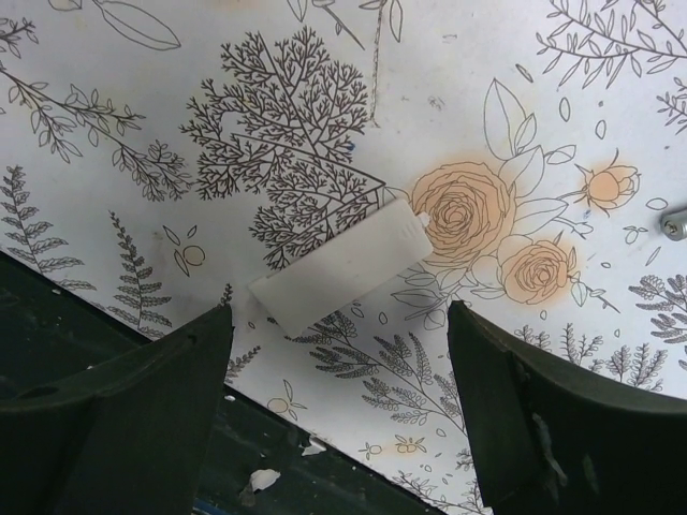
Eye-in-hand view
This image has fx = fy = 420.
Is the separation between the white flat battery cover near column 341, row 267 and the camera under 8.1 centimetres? no
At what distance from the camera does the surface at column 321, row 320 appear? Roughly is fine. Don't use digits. sixteen centimetres
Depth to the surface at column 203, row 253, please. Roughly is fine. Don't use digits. fourteen centimetres
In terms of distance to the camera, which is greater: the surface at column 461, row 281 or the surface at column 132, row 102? the surface at column 461, row 281
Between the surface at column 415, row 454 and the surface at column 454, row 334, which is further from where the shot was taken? the surface at column 415, row 454
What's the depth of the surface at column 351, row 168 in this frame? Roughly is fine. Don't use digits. thirteen centimetres
